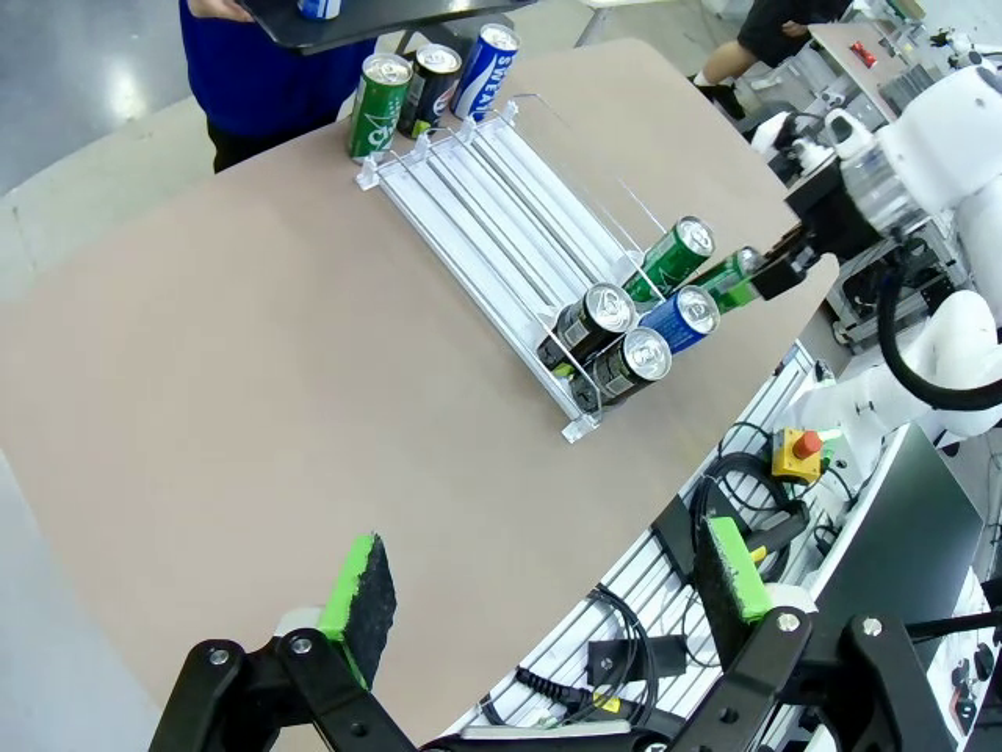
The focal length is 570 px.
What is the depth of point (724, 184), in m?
0.85
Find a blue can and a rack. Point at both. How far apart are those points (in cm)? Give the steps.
Blue can: pixel (686, 317), depth ≈ 51.6 cm
Rack: pixel (526, 234), depth ≈ 65.3 cm
Difference in the image plane ≈ 18.4 cm
Depth difference = 65.3 - 51.6 = 13.7 cm
Straight-line distance = sqrt(difference in the image plane^2 + depth difference^2) = sqrt(18.4^2 + 13.7^2) = 22.9 cm
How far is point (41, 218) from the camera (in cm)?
121.3
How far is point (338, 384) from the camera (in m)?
0.52
